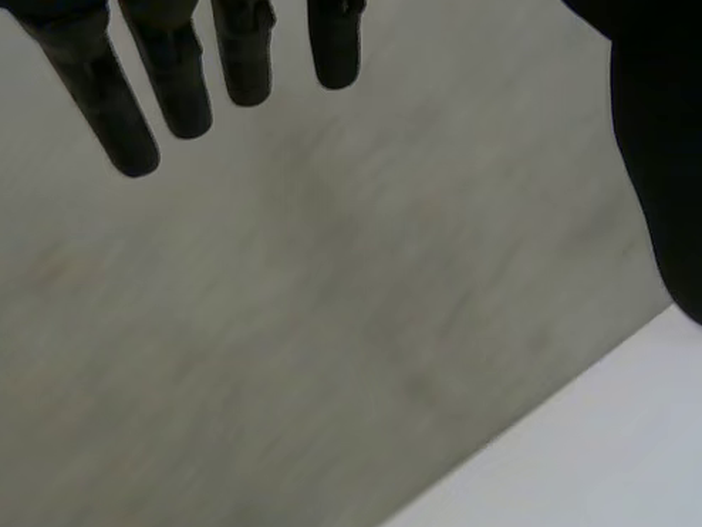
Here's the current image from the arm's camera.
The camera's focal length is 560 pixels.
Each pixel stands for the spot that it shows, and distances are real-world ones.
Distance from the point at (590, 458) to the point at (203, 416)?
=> 38.5 centimeters
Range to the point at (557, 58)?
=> 78.8 centimeters
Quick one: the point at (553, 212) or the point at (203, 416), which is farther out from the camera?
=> the point at (553, 212)
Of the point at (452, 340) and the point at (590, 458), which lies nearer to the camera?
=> the point at (590, 458)
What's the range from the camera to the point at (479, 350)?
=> 68.7 centimeters
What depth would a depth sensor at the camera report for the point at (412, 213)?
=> 67.7 centimeters
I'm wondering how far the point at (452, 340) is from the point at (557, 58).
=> 42.7 centimeters
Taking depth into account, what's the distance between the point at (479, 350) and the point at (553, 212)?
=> 21.9 centimeters
